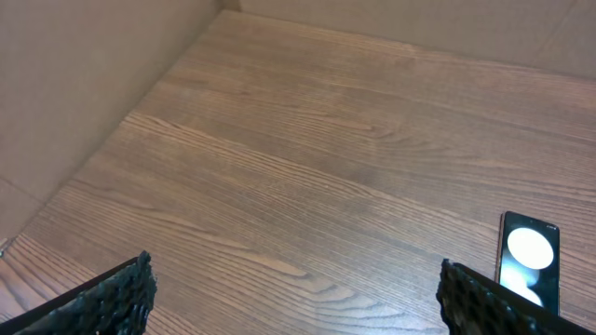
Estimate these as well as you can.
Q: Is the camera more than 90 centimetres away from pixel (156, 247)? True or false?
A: False
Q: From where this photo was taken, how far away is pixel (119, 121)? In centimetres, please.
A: 61.7
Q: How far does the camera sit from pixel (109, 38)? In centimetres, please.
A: 55.0
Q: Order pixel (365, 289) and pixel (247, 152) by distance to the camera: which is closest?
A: pixel (365, 289)
